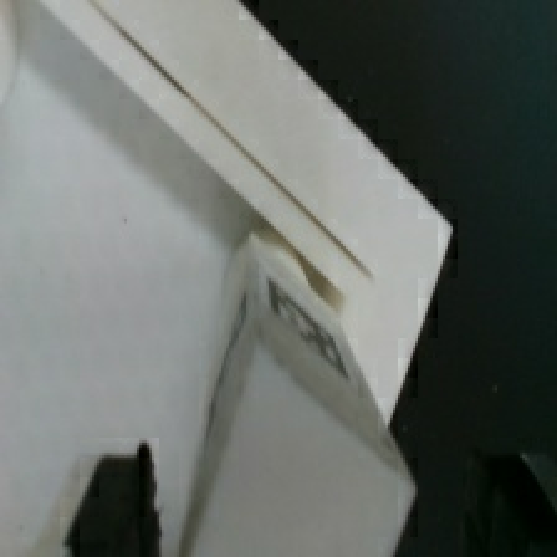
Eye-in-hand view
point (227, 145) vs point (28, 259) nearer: point (227, 145)
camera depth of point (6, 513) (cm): 15.5
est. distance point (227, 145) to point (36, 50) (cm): 7.3
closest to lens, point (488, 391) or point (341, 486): point (341, 486)
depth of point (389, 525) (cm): 6.6
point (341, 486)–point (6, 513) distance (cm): 15.3
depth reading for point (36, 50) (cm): 13.6
